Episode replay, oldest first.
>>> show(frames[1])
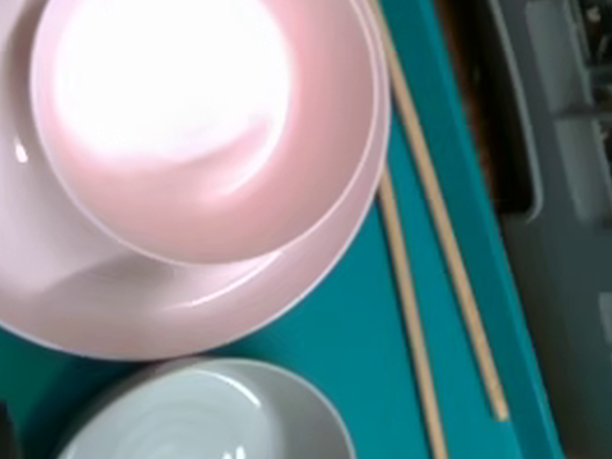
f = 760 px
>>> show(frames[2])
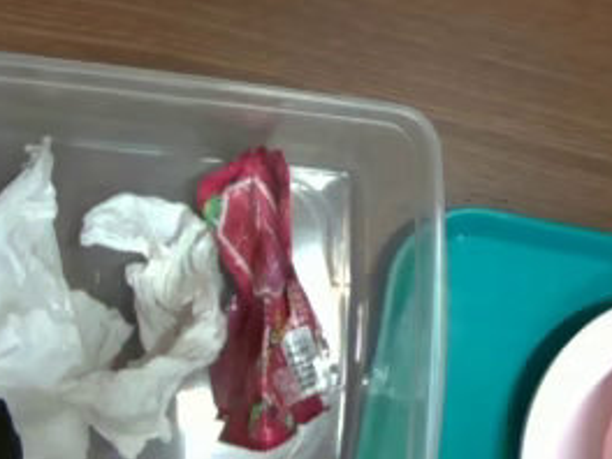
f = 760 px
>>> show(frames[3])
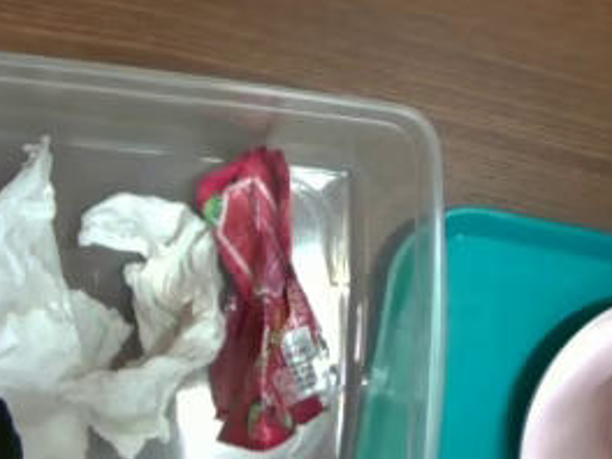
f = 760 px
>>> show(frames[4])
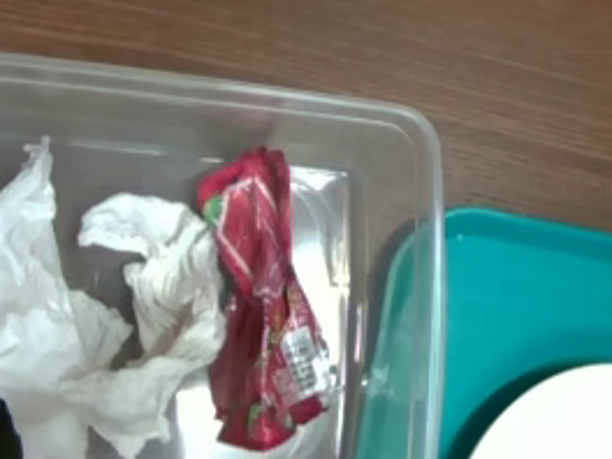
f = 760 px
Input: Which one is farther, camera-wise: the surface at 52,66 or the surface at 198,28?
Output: the surface at 198,28
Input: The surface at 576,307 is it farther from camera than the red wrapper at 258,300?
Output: yes
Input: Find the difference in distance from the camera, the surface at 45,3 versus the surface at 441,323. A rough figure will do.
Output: 9 cm
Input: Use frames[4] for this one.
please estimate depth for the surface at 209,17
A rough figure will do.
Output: 41 cm
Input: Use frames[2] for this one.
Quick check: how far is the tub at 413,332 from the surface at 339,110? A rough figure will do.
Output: 10 cm
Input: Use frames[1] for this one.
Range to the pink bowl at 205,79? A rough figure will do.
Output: 29 cm
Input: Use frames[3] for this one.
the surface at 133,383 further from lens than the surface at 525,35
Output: no
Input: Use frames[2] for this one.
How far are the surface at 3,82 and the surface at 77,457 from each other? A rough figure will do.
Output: 16 cm
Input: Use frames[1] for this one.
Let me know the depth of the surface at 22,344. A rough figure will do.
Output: 29 cm
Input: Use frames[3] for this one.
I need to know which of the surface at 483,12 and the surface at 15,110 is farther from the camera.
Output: the surface at 483,12
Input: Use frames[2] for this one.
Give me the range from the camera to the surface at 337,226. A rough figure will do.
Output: 40 cm
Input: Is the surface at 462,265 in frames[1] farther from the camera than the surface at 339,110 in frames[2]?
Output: yes
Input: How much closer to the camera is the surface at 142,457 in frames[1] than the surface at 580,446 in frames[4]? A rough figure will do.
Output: 10 cm
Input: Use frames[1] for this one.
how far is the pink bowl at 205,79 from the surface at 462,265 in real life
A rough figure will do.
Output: 15 cm
